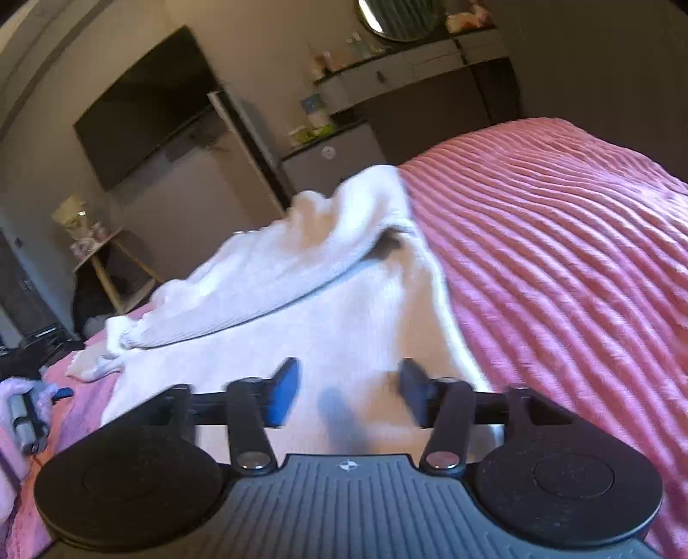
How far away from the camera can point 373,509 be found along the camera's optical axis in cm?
4.6

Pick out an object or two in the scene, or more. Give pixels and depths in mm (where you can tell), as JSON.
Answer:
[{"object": "small side table", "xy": [98, 254]}, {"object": "pink bedspread", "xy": [559, 257], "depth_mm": 161}, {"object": "dark screen", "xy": [141, 107], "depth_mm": 1271}]

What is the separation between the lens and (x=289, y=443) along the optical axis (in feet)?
0.513

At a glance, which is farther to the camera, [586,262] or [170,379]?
[170,379]

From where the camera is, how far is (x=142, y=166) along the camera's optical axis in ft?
4.997

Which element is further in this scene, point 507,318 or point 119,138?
point 119,138

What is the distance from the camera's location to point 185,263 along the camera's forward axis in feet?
6.232

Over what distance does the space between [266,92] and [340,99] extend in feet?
1.641

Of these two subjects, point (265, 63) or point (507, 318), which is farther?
point (265, 63)

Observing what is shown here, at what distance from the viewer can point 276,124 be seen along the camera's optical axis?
1454 millimetres

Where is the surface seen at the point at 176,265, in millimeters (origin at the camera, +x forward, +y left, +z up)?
(1894, 1142, 173)

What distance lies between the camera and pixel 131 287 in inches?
72.19

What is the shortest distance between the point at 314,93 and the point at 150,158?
1.031m

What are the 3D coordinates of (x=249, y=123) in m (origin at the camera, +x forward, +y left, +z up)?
(1.287, 0.460, 0.775)

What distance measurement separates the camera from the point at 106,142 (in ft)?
4.333

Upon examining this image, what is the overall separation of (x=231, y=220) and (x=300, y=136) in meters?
0.698

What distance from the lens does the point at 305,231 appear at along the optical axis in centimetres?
38.6

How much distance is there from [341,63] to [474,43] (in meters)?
0.653
